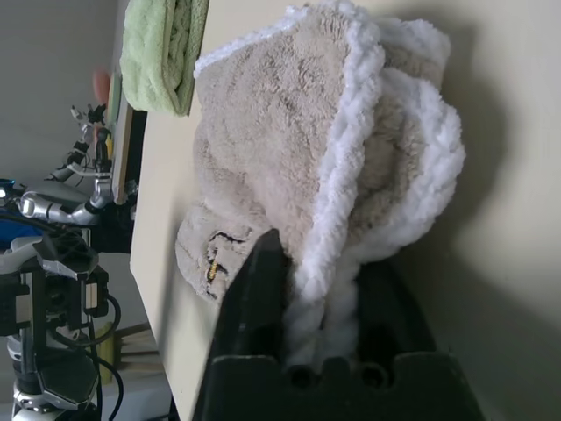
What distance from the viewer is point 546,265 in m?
0.08

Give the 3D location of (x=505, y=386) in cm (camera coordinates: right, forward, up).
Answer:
(5.9, 8.9, -4.6)

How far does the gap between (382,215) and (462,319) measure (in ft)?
0.13

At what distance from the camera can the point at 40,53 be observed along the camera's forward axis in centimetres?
178.2

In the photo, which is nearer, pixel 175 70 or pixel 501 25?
pixel 501 25

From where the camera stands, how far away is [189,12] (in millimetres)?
373

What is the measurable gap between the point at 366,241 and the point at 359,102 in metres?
0.04

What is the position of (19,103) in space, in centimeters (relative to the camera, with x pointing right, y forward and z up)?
(-133.7, 178.4, 55.3)

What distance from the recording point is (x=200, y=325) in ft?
0.97

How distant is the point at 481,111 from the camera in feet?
0.33

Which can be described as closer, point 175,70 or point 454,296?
point 454,296

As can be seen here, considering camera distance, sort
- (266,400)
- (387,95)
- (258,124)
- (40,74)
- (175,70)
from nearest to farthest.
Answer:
1. (266,400)
2. (387,95)
3. (258,124)
4. (175,70)
5. (40,74)

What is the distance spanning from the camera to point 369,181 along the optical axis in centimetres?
9.6

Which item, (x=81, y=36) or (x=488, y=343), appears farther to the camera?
(x=81, y=36)

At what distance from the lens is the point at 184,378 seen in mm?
321

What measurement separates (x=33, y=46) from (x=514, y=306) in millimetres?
2291

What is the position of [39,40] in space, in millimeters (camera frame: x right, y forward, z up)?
(-1222, 1764, 872)

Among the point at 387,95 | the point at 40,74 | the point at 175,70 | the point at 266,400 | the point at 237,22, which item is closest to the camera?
the point at 266,400

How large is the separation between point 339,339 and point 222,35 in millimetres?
297

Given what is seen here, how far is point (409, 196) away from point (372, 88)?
0.03m

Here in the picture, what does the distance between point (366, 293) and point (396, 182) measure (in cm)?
3.0

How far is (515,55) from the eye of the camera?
93mm

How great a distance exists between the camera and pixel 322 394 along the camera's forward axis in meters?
0.06
